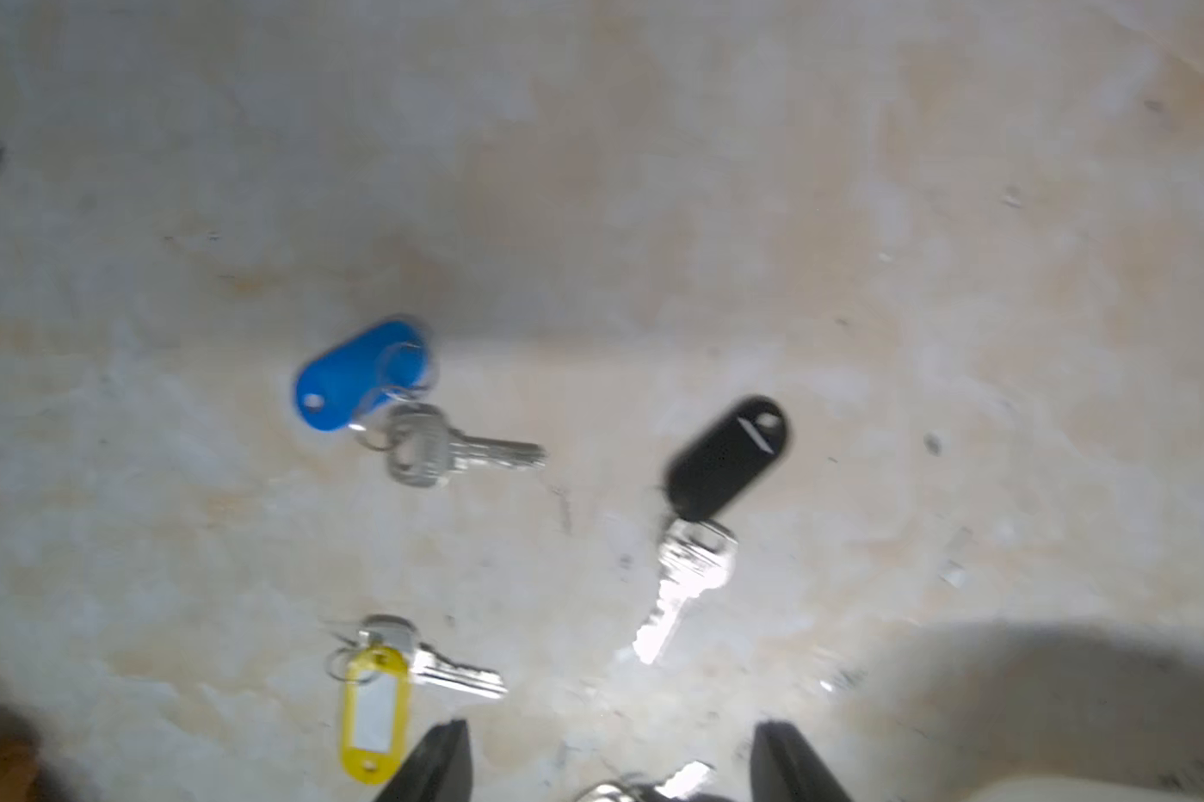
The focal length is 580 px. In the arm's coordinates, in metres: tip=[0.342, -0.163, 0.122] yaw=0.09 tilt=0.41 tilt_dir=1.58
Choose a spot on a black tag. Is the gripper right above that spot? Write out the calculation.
Black tag: pixel (737, 449)
Going straight down, the gripper lands at: (619, 558)
Gap right in the picture ≈ 0.039 m
Gap up in the picture ≈ 0.036 m
Picture right, in the arm's axes = (cos(yaw), sin(yaw)) = (cos(0.09), sin(0.09)) = (0.996, 0.090)
Picture up, in the arm's axes = (-sin(yaw), cos(yaw)) = (-0.090, 0.996)
Move = gap right × picture right + gap up × picture up = 0.039 × (0.996, 0.090) + 0.036 × (-0.090, 0.996) = (0.036, 0.039) m
Target = tip + move = (0.342, -0.163) + (0.036, 0.039) = (0.378, -0.124) m
Distance to move = √(0.036² + 0.039²) = 0.053 m
Lined up (within 0.02 m)? 0.053 ≥ 0.02, so no
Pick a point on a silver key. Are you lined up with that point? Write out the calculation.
Silver key: pixel (696, 545)
Going straight down, the gripper lands at: (619, 558)
Gap right in the picture ≈ 0.026 m
Gap up in the picture ≈ 0.004 m
Picture right, in the arm's axes = (cos(yaw), sin(yaw)) = (cos(0.09), sin(0.09)) = (0.996, 0.090)
Picture up, in the arm's axes = (-sin(yaw), cos(yaw)) = (-0.090, 0.996)
Move = gap right × picture right + gap up × picture up = 0.026 × (0.996, 0.090) + 0.004 × (-0.090, 0.996) = (0.026, 0.006) m
Target = tip + move = (0.342, -0.163) + (0.026, 0.006) = (0.368, -0.157) m
Distance to move = √(0.026² + 0.006²) = 0.027 m
Lined up (within 0.02 m)? 0.027 ≥ 0.02, so no
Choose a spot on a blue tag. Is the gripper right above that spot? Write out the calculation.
Blue tag: pixel (386, 355)
Going straight down, the gripper lands at: (619, 558)
Gap right in the picture ≈ -0.077 m
Gap up in the picture ≈ 0.066 m
Picture right, in the arm's axes = (cos(yaw), sin(yaw)) = (cos(0.09), sin(0.09)) = (0.996, 0.090)
Picture up, in the arm's axes = (-sin(yaw), cos(yaw)) = (-0.090, 0.996)
Move = gap right × picture right + gap up × picture up = -0.077 × (0.996, 0.090) + 0.066 × (-0.090, 0.996) = (-0.083, 0.059) m
Target = tip + move = (0.342, -0.163) + (-0.083, 0.059) = (0.259, -0.104) m
Distance to move = √((-0.083)² + 0.059²) = 0.102 m
Lined up (within 0.02 m)? 0.102 ≥ 0.02, so no
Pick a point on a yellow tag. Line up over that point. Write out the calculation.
Yellow tag: pixel (375, 675)
Going straight down, the gripper lands at: (619, 558)
Gap right in the picture ≈ -0.086 m
Gap up in the picture ≈ -0.038 m
Picture right, in the arm's axes = (cos(yaw), sin(yaw)) = (cos(0.09), sin(0.09)) = (0.996, 0.090)
Picture up, in the arm's axes = (-sin(yaw), cos(yaw)) = (-0.090, 0.996)
Move = gap right × picture right + gap up × picture up = -0.086 × (0.996, 0.090) + (-0.038) × (-0.090, 0.996) = (-0.082, -0.046) m
Target = tip + move = (0.342, -0.163) + (-0.082, -0.046) = (0.260, -0.209) m
Distance to move = √((-0.082)² + (-0.046)²) = 0.094 m
Lined up to begin with (within 0.02 m)? 0.094 ≥ 0.02, so no
